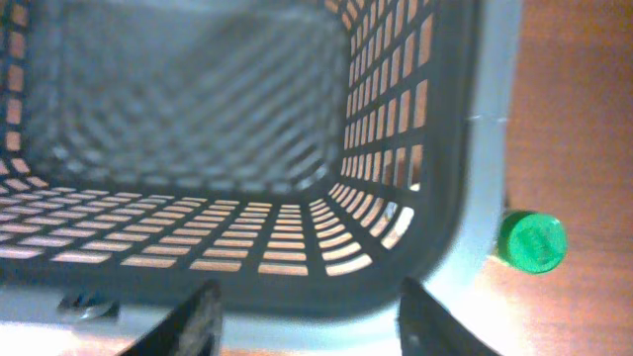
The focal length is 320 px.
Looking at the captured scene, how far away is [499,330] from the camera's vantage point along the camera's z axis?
42.5 centimetres

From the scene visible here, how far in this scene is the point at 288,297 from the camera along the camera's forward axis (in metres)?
0.14

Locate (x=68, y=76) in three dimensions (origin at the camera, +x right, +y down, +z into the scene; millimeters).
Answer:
(-285, -117, 369)

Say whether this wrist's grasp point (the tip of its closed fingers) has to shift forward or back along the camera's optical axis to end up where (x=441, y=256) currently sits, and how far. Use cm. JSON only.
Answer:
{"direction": "forward", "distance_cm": 4.1}

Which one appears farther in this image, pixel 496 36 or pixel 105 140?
pixel 105 140

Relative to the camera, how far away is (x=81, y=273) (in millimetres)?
143

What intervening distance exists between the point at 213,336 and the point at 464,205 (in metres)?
0.11

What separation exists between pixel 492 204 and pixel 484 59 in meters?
0.06

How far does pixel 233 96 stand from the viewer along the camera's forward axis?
378mm

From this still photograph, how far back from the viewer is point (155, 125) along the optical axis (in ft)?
1.23

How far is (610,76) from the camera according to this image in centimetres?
42.3

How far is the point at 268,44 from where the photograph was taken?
37.8cm

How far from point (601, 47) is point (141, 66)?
1.922 feet

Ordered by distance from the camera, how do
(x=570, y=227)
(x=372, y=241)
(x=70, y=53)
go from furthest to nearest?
(x=570, y=227), (x=70, y=53), (x=372, y=241)

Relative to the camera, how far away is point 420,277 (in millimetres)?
138

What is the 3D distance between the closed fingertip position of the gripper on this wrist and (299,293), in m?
0.06

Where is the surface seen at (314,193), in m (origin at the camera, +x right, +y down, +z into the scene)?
(0.000, 0.020, 0.382)

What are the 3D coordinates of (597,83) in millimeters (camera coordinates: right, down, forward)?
(377, -124, 422)

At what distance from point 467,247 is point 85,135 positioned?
0.41 meters

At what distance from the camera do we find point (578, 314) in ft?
1.41

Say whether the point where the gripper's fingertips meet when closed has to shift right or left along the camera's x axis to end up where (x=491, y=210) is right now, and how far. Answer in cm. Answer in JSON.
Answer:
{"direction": "right", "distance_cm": 7.5}

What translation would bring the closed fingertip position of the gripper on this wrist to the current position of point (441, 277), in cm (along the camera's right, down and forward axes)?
(5.4, 0.7, 4.0)

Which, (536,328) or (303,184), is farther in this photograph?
(536,328)

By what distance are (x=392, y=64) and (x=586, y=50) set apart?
36.7 cm

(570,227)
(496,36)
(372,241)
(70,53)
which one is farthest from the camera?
(570,227)

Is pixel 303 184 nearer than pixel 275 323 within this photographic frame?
No

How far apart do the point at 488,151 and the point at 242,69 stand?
1.025 feet
